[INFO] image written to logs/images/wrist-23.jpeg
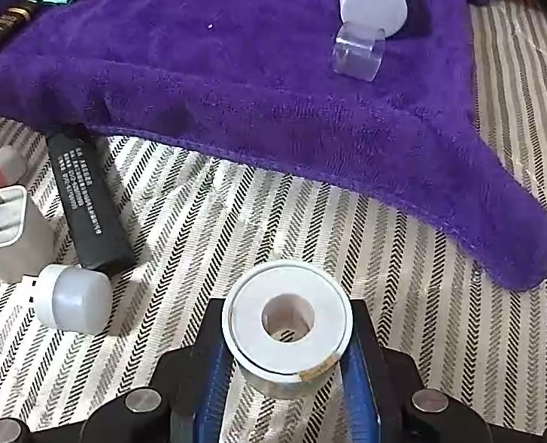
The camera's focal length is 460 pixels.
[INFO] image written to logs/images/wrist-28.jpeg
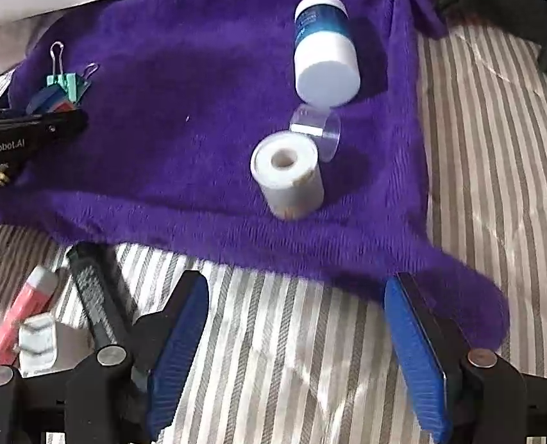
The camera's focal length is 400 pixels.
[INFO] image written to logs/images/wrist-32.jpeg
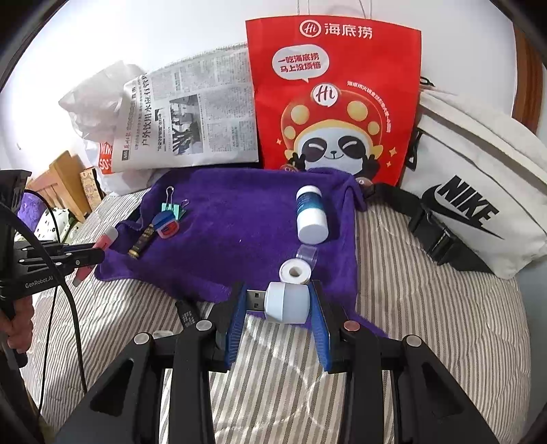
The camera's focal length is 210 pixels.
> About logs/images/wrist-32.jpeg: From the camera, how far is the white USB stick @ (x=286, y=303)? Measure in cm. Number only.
10.5
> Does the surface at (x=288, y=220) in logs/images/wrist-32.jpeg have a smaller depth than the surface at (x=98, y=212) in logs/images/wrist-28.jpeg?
No
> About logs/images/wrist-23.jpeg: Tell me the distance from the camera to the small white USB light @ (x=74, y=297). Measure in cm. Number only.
14.1
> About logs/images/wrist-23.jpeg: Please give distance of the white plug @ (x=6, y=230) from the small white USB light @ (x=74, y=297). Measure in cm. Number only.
3.9
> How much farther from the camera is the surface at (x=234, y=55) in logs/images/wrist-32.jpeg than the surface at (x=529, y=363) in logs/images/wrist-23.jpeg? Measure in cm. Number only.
7.6
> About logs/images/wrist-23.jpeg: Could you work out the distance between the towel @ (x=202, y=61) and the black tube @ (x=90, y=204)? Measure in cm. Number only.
10.2
